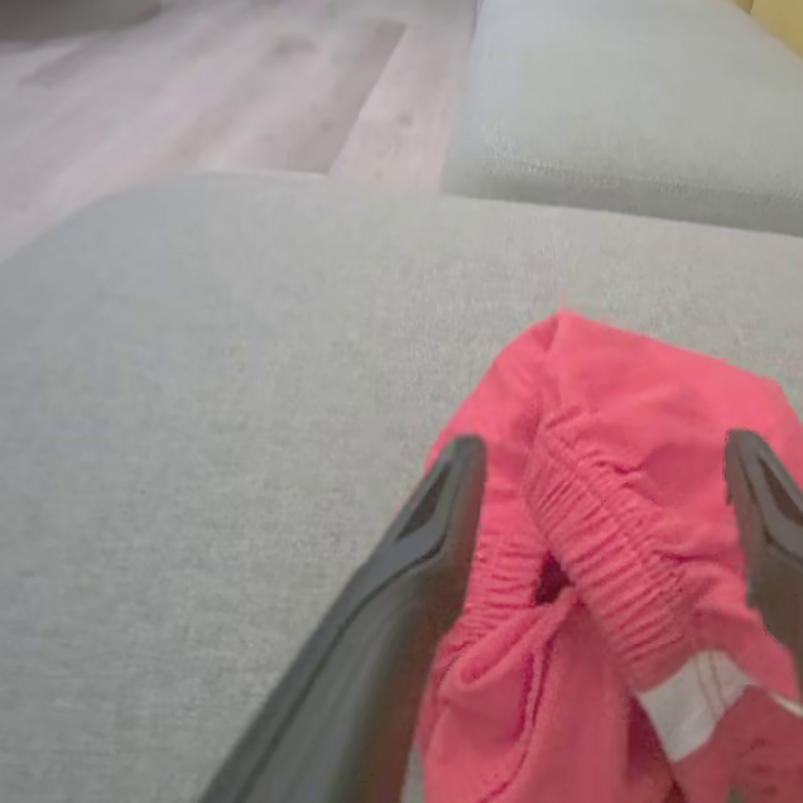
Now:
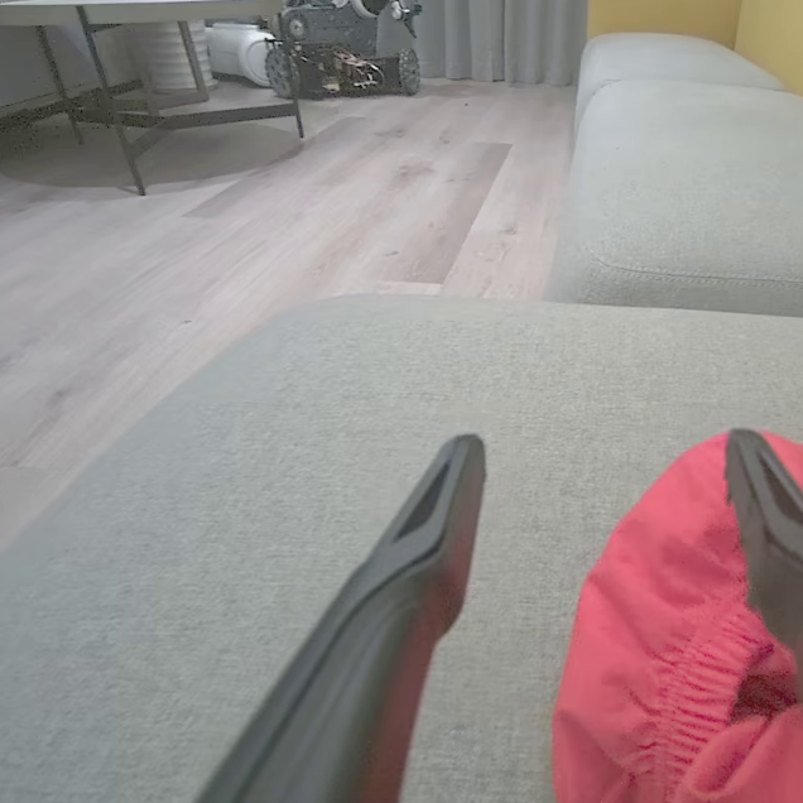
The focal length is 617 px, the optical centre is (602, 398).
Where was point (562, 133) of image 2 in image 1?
[464, 14]
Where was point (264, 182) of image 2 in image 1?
[113, 48]
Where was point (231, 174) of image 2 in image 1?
[73, 37]
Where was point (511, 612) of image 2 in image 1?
[369, 525]
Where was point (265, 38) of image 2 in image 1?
out of view
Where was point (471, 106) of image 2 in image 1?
out of view
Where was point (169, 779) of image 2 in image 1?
out of view
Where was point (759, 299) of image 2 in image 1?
[662, 205]
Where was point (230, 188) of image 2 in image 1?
[71, 53]
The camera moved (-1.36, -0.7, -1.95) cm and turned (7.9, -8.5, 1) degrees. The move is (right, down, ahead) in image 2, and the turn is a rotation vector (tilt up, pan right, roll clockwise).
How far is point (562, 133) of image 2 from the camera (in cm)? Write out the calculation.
In image 1: (464, 14)
Lens distortion: small
Corrected for the turn = (464, 14) rotated by (-7.9, 8.5, -1) degrees = (559, 131)
Shift in x = 559 − 562 = -3 px, too small to triangulate
Estimated depth ≈ 252.3 cm
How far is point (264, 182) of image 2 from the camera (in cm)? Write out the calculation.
In image 1: (113, 48)
Lens distortion: too large to triangulate
Estimated depth ≈ 179.8 cm
